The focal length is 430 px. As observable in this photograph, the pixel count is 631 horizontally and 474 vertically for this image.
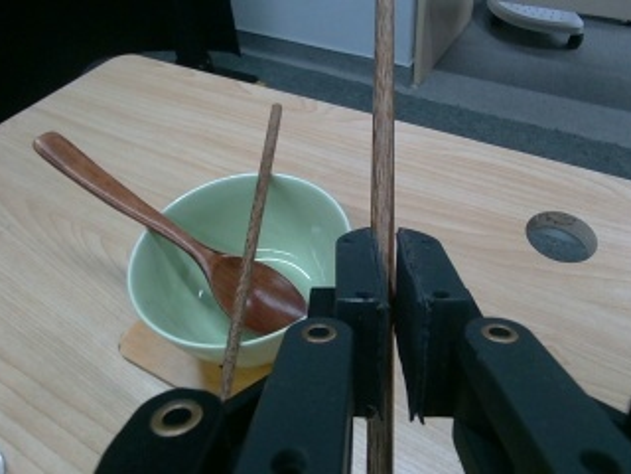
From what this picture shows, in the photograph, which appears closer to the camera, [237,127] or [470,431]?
[470,431]

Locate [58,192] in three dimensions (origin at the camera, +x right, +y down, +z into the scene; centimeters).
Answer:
(-22.6, -3.9, 39.4)

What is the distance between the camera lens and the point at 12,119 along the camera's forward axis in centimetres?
48.1

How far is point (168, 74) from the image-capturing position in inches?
20.26

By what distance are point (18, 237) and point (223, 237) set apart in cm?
19.1

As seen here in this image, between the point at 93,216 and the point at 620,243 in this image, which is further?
the point at 93,216

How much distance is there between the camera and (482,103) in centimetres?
141.3

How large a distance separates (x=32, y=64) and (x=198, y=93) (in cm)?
100.7

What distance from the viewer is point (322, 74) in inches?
64.23

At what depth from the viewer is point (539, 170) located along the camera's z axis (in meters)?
0.349

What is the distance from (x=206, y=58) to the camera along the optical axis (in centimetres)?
151.1

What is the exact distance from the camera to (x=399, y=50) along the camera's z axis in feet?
4.832

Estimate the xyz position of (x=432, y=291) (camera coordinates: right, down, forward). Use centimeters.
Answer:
(2.1, 1.0, 7.5)

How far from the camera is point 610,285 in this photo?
0.892 feet

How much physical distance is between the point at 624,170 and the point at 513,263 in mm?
1142

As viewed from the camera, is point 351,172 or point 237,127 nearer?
point 351,172

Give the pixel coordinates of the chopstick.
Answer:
(381,119)

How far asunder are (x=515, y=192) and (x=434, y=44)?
1.391m
